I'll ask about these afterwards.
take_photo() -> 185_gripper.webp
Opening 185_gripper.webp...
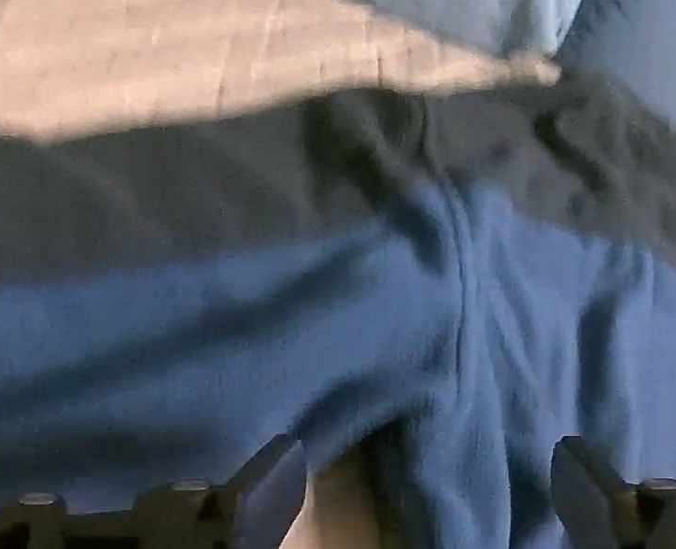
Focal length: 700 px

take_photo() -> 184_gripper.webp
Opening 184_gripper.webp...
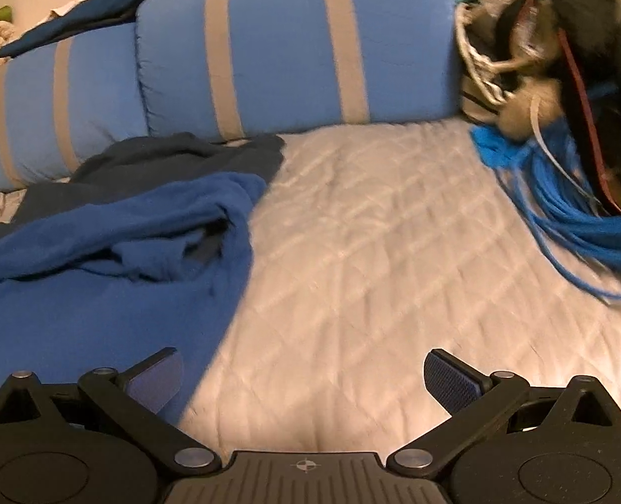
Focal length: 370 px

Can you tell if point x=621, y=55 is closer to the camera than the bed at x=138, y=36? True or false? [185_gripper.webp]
false
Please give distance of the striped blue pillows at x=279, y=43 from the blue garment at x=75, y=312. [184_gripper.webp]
approximately 482 mm
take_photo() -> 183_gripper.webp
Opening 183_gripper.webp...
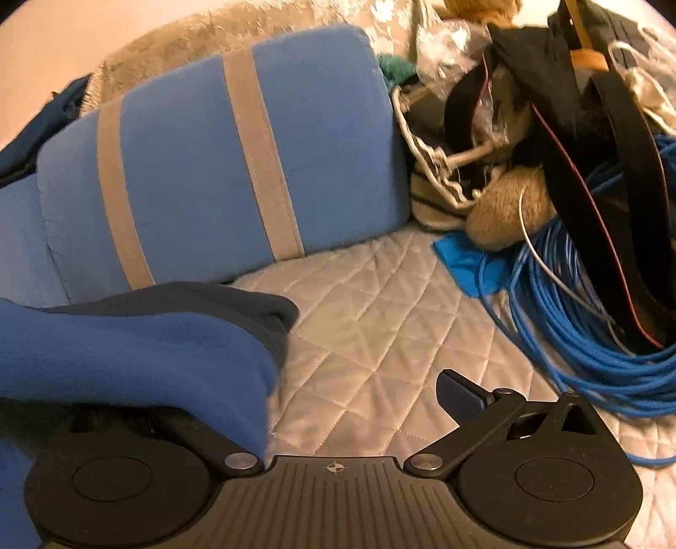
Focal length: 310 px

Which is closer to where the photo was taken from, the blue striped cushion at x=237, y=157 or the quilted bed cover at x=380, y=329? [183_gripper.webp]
the quilted bed cover
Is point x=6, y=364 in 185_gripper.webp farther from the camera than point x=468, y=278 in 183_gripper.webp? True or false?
false
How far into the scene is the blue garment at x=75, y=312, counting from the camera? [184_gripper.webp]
approximately 309 mm
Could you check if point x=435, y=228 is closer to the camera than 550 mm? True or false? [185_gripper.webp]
true
